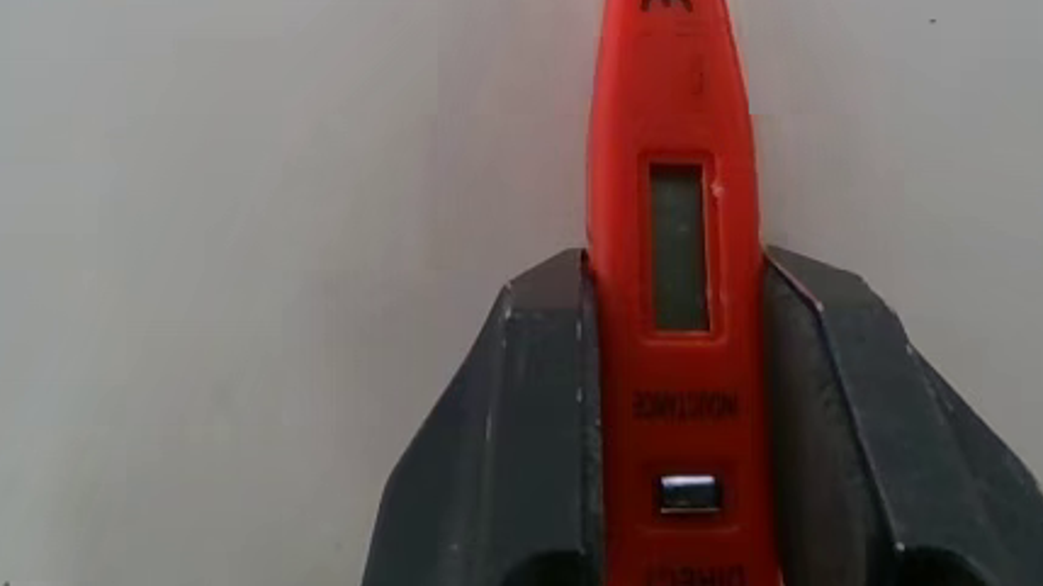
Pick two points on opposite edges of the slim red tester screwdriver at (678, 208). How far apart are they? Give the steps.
Actual span ≈ 1.6 cm
Edge pixels: (590, 211), (758, 206)
Apparent span = √((758 − 590)² + (211 − 206)²) = 168 px
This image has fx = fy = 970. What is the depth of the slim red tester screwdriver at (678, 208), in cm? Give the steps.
Depth = focal length × actual span / apparent span = 970 × 1.6 / 168 = 9.2 cm
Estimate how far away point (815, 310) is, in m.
0.079
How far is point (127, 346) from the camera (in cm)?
9.7
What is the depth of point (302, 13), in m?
0.108
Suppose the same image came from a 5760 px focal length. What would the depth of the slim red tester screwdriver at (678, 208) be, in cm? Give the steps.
Depth = focal length × actual span / apparent span = 5760 × 1.6 / 168 = 54.9 cm
